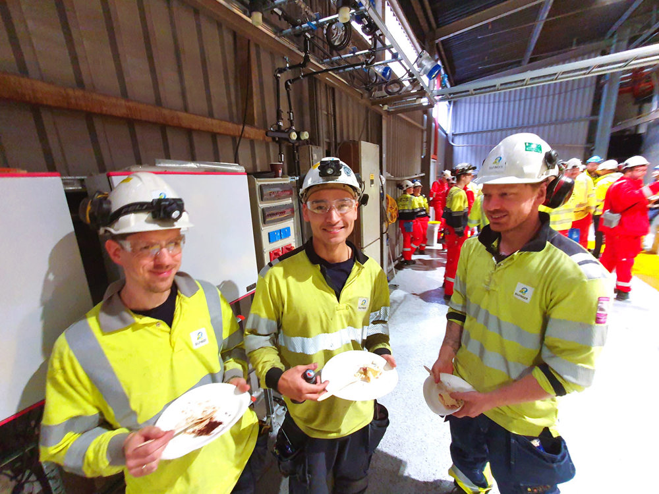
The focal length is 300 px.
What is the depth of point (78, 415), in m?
0.643
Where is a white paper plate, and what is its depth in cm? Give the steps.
Location: (194, 408)
Endpoints: (163, 451), (248, 392)
Apparent span = √((248 - 163)² + (451 - 392)²) = 103 px
Real span ≈ 24.5 cm
Distance from the camera = focal length · real span / apparent span = 300 · 24.5 / 103 = 71.4 cm
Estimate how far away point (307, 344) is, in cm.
83.3
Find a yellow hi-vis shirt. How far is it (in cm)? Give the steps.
Location: (529, 321)
Endpoints: (527, 434), (541, 213)
Apparent span = √((541 - 527)² + (434 - 213)²) = 221 px
Real span ≈ 55.8 cm
Distance from the camera = focal length · real span / apparent span = 300 · 55.8 / 221 = 75.7 cm
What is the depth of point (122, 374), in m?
0.672
